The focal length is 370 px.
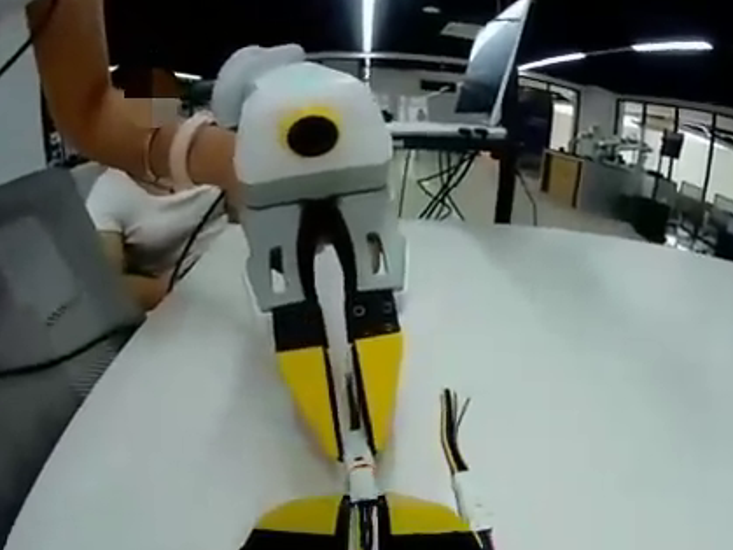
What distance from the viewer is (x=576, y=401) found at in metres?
0.203

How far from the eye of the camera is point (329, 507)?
92 millimetres

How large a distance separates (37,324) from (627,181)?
17.110ft

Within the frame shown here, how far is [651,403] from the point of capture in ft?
0.640

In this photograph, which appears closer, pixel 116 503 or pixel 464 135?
pixel 116 503

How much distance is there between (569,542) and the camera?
0.116m

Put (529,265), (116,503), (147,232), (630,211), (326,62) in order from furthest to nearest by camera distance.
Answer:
(326,62) → (630,211) → (147,232) → (529,265) → (116,503)

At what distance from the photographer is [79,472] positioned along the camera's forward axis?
0.137 metres

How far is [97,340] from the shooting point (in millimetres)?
242

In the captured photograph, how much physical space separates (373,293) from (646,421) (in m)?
0.206

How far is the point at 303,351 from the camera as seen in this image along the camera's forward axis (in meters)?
0.148

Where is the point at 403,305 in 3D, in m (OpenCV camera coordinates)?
(0.032, 0.026, 0.315)

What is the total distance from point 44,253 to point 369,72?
6072 millimetres

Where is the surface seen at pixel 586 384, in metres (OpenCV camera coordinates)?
(0.158, 0.072, 0.219)

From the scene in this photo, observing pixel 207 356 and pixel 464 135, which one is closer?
pixel 207 356

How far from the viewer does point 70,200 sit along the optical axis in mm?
243

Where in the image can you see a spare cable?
(457, 454)

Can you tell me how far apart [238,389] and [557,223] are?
3.782m
